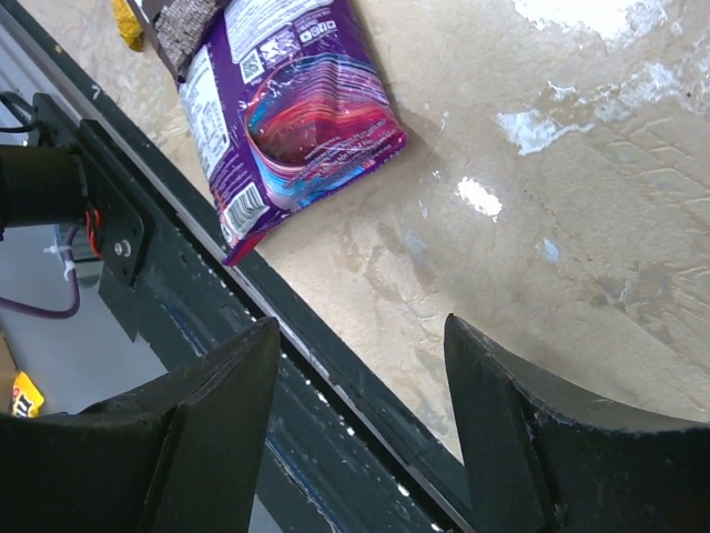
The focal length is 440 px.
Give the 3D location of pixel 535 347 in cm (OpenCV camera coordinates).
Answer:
(7.1, 3.1, 18.1)

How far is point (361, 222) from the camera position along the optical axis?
221 millimetres

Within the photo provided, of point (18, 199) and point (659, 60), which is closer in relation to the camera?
point (659, 60)

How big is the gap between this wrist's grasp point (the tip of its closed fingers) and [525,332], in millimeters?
77

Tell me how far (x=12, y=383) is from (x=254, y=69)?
1.984ft

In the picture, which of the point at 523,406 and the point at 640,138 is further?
the point at 640,138

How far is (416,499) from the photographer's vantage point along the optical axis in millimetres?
232

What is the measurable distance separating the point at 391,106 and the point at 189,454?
171 mm

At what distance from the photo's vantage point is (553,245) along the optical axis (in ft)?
0.557

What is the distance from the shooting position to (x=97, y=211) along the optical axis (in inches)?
13.80

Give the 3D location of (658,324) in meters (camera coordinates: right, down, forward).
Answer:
(0.105, 0.018, 0.154)

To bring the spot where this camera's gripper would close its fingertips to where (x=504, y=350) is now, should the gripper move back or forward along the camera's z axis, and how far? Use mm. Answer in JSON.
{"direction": "back", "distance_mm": 39}

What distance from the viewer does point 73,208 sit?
0.350 m

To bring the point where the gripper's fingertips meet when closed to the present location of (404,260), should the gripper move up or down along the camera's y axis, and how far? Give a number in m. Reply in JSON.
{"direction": "up", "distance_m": 0.024}

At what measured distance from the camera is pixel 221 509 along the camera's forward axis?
0.089 m

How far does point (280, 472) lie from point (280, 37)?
0.836 ft

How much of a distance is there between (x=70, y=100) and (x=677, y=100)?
0.441 metres

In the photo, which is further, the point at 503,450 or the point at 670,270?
the point at 670,270

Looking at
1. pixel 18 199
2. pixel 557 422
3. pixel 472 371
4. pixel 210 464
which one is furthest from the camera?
pixel 18 199

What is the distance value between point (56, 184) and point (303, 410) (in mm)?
260

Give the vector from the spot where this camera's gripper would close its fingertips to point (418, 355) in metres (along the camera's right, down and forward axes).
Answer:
(0.028, 0.023, 0.066)

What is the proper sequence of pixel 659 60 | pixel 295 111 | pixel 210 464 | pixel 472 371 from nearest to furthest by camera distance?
pixel 210 464
pixel 472 371
pixel 659 60
pixel 295 111

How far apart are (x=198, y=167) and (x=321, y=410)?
17.7 cm

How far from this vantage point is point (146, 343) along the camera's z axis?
0.359 meters

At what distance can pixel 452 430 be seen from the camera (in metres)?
0.212

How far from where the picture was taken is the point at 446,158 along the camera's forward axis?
18.9cm

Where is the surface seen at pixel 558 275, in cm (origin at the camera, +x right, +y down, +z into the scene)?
(7.6, 0.1, 17.1)
